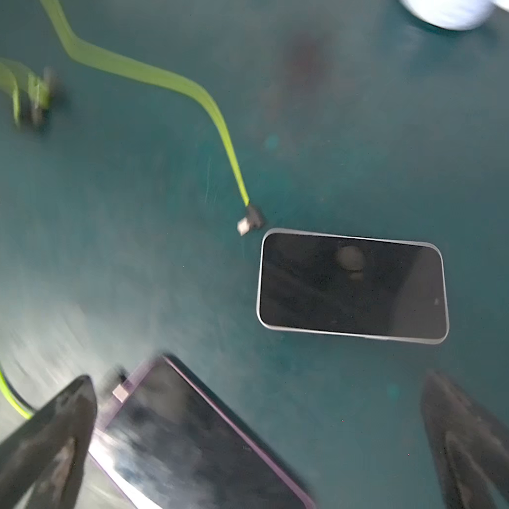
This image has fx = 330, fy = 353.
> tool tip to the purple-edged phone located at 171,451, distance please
0.185 meters
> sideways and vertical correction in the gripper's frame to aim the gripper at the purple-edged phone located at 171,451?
0.059 meters left, 0.159 meters down
